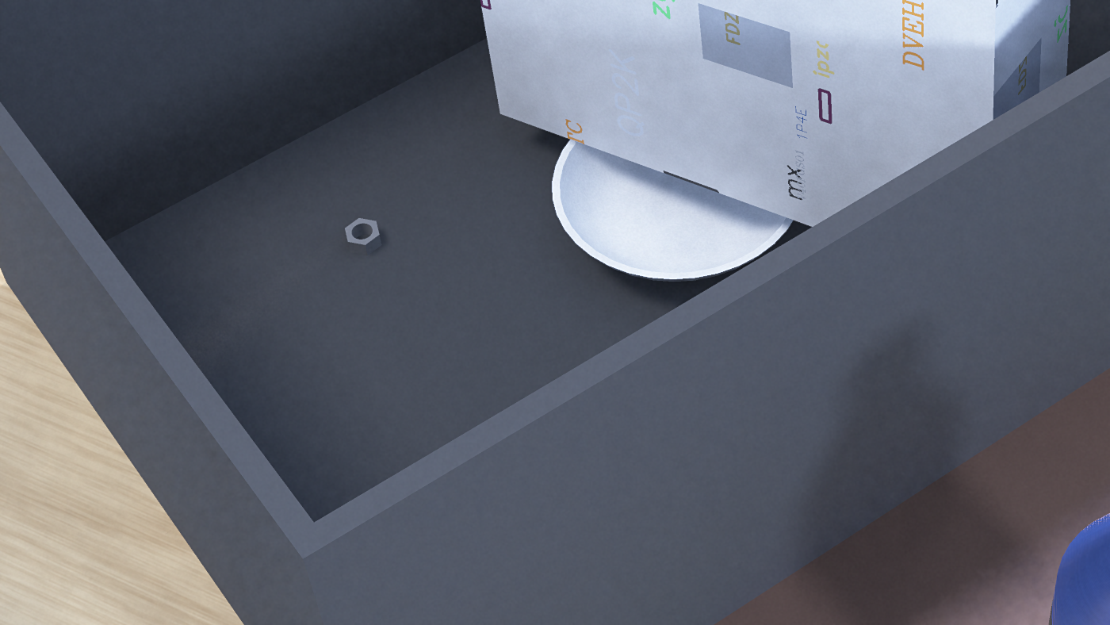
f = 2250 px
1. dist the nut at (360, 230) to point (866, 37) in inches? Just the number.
9.4
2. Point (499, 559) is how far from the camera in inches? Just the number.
26.4
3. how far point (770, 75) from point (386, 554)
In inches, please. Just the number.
10.2
